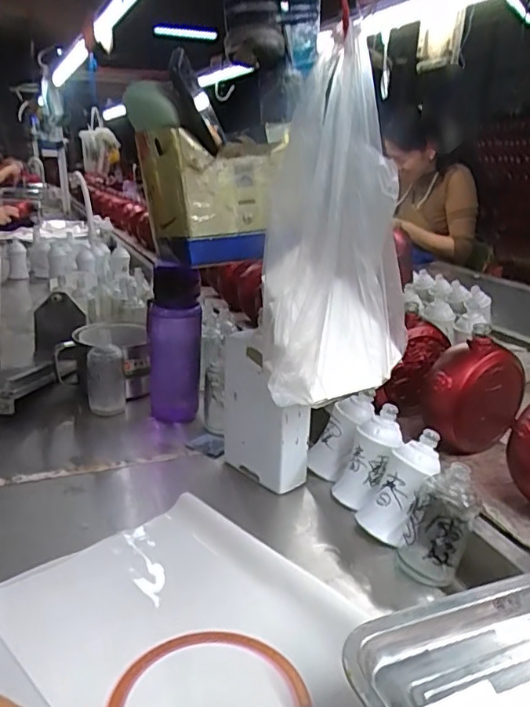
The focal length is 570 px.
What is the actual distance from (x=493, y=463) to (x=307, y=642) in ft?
1.080

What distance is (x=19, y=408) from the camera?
2.715ft

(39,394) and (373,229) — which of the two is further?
(39,394)

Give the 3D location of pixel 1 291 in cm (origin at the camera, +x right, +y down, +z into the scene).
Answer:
(-71.6, -16.8, 154.7)

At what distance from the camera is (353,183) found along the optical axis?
0.512 m

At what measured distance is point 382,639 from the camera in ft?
1.242

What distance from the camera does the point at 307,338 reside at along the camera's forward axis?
50.2cm

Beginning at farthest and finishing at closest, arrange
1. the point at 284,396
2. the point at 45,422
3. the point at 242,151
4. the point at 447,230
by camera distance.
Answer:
1. the point at 447,230
2. the point at 45,422
3. the point at 242,151
4. the point at 284,396

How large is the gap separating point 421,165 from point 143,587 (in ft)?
6.425

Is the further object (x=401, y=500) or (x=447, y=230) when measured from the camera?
(x=447, y=230)

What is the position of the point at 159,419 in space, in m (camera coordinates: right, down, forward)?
(-0.153, 0.096, 0.825)

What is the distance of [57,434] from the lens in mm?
818

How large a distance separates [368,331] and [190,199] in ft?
0.729

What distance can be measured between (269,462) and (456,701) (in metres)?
0.337

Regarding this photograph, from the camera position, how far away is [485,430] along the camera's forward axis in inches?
26.77

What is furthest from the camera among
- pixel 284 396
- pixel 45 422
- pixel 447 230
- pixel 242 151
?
pixel 447 230

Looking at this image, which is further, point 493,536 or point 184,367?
point 184,367

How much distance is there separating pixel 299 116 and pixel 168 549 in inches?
16.77

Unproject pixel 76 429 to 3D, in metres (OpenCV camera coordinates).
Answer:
(-0.275, 0.110, 0.829)

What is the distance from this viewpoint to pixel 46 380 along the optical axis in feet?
2.917

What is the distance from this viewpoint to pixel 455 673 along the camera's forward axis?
37.9 centimetres

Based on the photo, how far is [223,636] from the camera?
1.506 feet

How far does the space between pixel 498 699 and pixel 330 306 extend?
1.034ft
